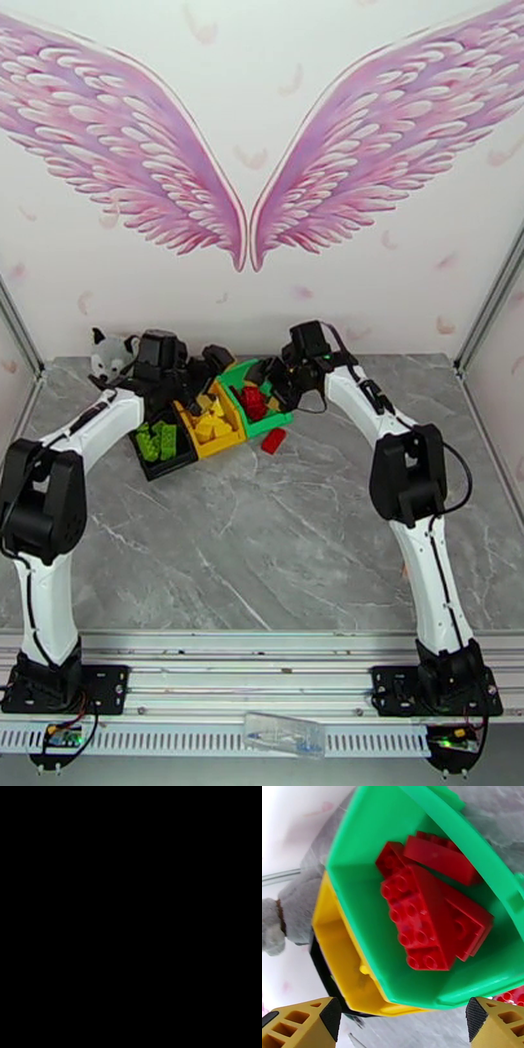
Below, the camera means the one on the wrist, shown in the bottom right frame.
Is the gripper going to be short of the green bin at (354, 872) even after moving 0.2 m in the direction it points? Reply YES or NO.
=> NO
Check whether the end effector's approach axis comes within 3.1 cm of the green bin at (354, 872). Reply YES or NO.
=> NO
